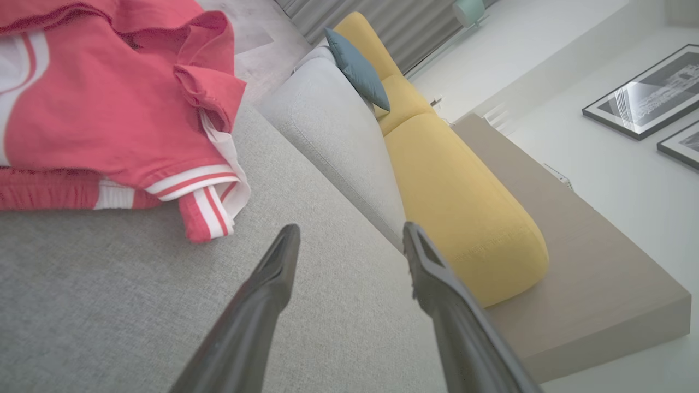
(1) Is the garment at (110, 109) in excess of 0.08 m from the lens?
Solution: Yep.
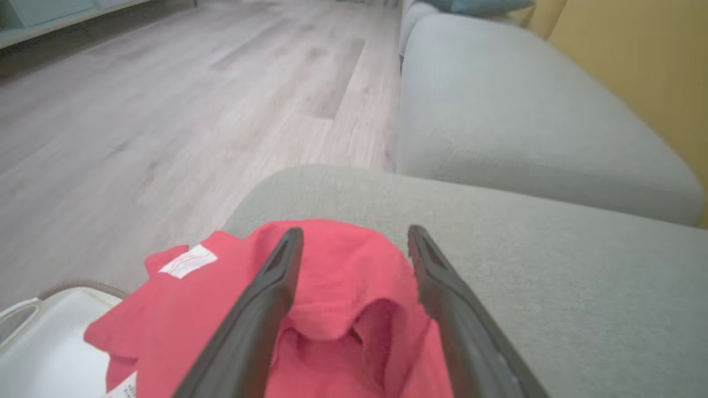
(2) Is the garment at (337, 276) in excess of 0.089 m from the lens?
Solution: Yep.
